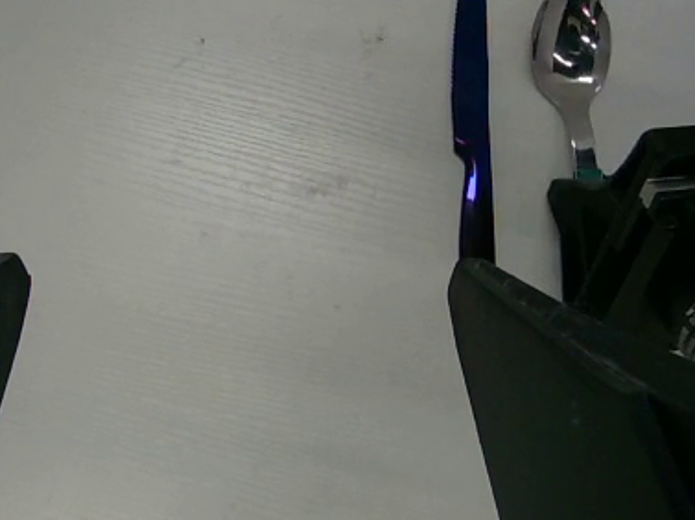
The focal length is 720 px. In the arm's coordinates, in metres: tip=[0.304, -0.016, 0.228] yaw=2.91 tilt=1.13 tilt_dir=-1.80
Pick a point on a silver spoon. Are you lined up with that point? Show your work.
Silver spoon: at (572, 30)
Going straight down, the gripper lands at: (256, 329)
Error right in the image ≈ 0.161 m
Error up in the image ≈ 0.147 m
Image right, in the arm's axes = (cos(yaw), sin(yaw)) = (cos(2.91), sin(2.91)) = (-0.973, 0.230)
Image up, in the arm's axes = (-sin(yaw), cos(yaw)) = (-0.230, -0.973)
Move = error right × image right + error up × image up = 0.161 × (-0.973, 0.230) + 0.147 × (-0.230, -0.973) = (-0.190, -0.106) m
Target = tip + move = (0.304, -0.016) + (-0.190, -0.106) = (0.114, -0.122) m
Distance to move = √((-0.190)² + (-0.106)²) = 0.218 m
Lined up (within 0.02 m)? 0.218 ≥ 0.02, so no
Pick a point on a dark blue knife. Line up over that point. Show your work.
Dark blue knife: at (469, 45)
Going straight down, the gripper lands at: (256, 329)
Error right in the image ≈ 0.112 m
Error up in the image ≈ 0.147 m
Image right, in the arm's axes = (cos(yaw), sin(yaw)) = (cos(2.91), sin(2.91)) = (-0.973, 0.230)
Image up, in the arm's axes = (-sin(yaw), cos(yaw)) = (-0.230, -0.973)
Move = error right × image right + error up × image up = 0.112 × (-0.973, 0.230) + 0.147 × (-0.230, -0.973) = (-0.143, -0.117) m
Target = tip + move = (0.304, -0.016) + (-0.143, -0.117) = (0.161, -0.133) m
Distance to move = √((-0.143)² + (-0.117)²) = 0.185 m
Already lined up (within 0.02 m)? 0.185 ≥ 0.02, so no
